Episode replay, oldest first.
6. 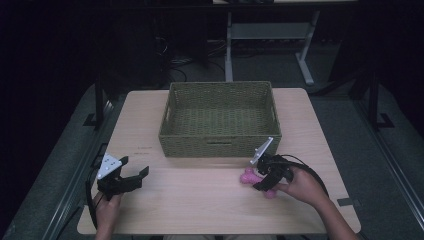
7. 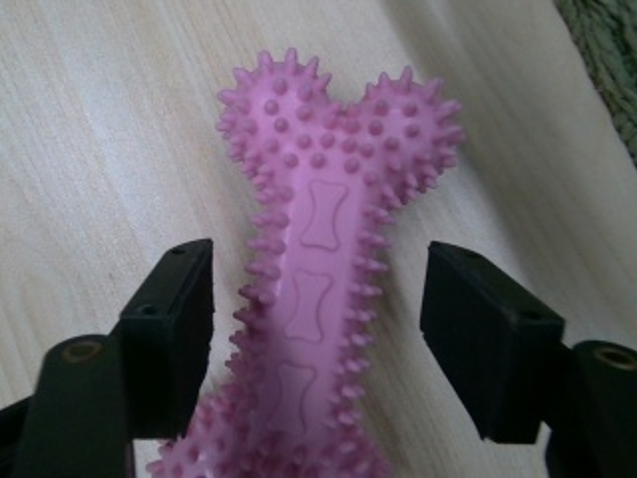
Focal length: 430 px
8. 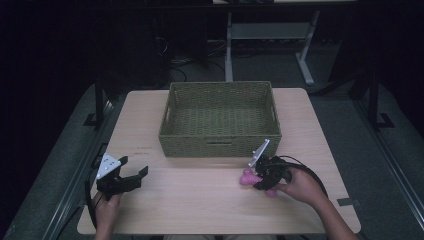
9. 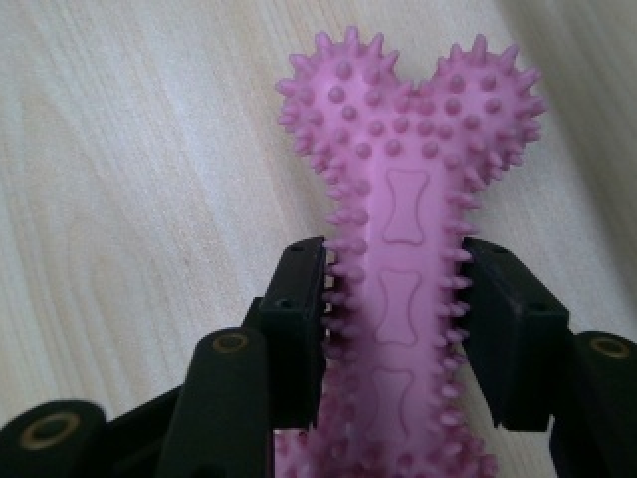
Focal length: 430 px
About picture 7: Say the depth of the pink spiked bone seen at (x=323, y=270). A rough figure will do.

The pink spiked bone seen at (x=323, y=270) sits about 10 cm away.

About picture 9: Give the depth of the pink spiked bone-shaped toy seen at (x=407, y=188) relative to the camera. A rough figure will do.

It's roughly 8 cm from the lens.

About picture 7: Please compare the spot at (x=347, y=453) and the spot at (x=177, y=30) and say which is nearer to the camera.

That would be the spot at (x=347, y=453).

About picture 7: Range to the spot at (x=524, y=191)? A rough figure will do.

About 13 cm.

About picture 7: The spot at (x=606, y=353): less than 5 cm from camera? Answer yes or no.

No.

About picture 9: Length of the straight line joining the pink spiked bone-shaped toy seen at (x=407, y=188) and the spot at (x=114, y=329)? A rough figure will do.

I'd say 9 cm.

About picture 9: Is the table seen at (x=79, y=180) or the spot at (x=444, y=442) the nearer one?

Looks like the spot at (x=444, y=442).

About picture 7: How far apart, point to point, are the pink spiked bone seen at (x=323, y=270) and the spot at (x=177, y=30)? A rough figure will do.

About 9 cm apart.

